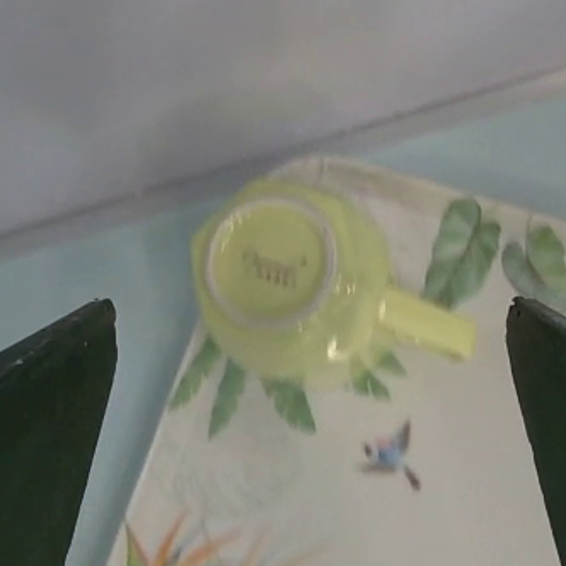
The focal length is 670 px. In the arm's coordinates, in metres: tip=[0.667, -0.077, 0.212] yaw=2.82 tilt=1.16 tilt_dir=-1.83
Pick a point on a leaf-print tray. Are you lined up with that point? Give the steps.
Leaf-print tray: pixel (369, 514)
Spot straight below the gripper: (350, 356)
Error right in the image ≈ -0.002 m
Error up in the image ≈ -0.065 m
Image right, in the arm's axes = (cos(yaw), sin(yaw)) = (cos(2.82), sin(2.82)) = (-0.949, 0.316)
Image up, in the arm's axes = (-sin(yaw), cos(yaw)) = (-0.316, -0.949)
Move = error right × image right + error up × image up = -0.002 × (-0.949, 0.316) + (-0.065) × (-0.316, -0.949) = (0.022, 0.061) m
Target = tip + move = (0.667, -0.077) + (0.022, 0.061) = (0.689, -0.016) m
Length of the move = √(0.022² + 0.061²) = 0.065 m
Lined up (within 0.02 m)? 0.065 ≥ 0.02, so no
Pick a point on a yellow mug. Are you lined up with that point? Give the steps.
Yellow mug: pixel (300, 300)
Spot straight below the gripper: (350, 356)
Error right in the image ≈ -0.015 m
Error up in the image ≈ 0.016 m
Image right, in the arm's axes = (cos(yaw), sin(yaw)) = (cos(2.82), sin(2.82)) = (-0.949, 0.316)
Image up, in the arm's axes = (-sin(yaw), cos(yaw)) = (-0.316, -0.949)
Move = error right × image right + error up × image up = -0.015 × (-0.949, 0.316) + 0.016 × (-0.316, -0.949) = (0.009, -0.020) m
Target = tip + move = (0.667, -0.077) + (0.009, -0.020) = (0.676, -0.097) m
Length of the move = √(0.009² + (-0.020)²) = 0.022 m
Lined up (within 0.02 m)? 0.022 ≥ 0.02, so no
